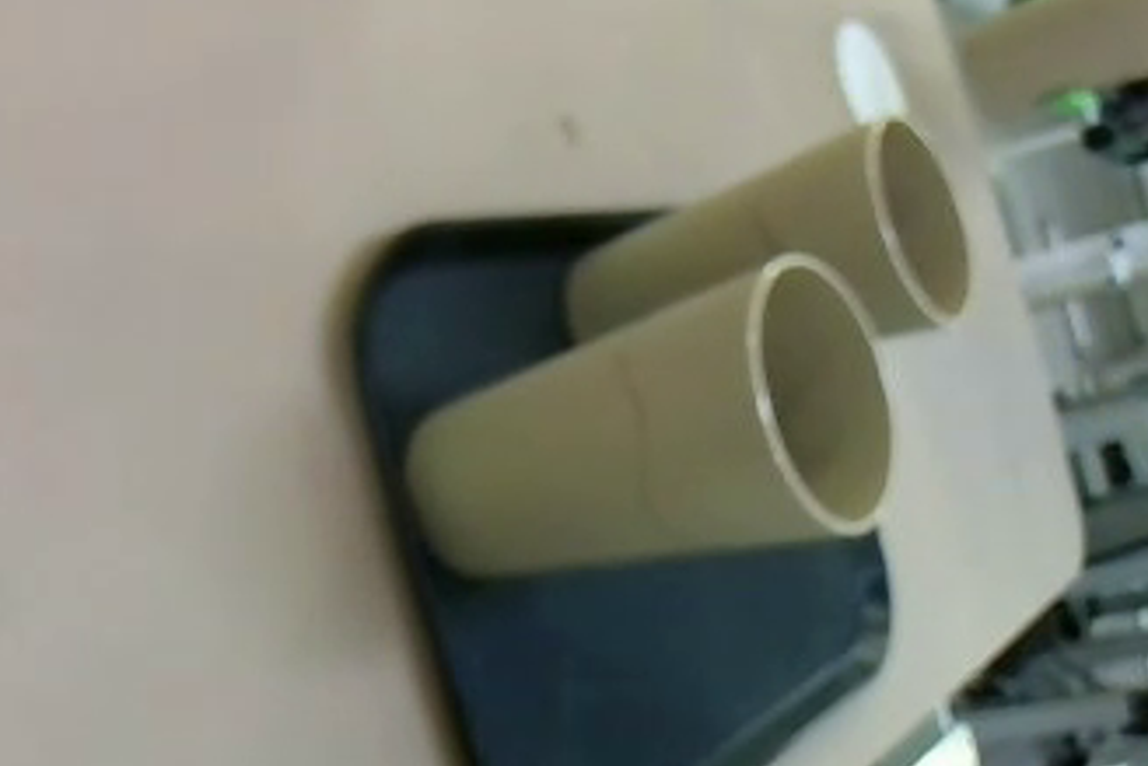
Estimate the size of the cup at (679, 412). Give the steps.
Actual size ≈ 16.5 cm
Edge pixels: (410, 444), (882, 389)
Size in pixels = sqrt((882 - 410)^2 + (444 - 389)^2) = 475 px
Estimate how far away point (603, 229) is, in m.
0.557
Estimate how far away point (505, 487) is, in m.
0.414
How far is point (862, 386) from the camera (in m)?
0.413
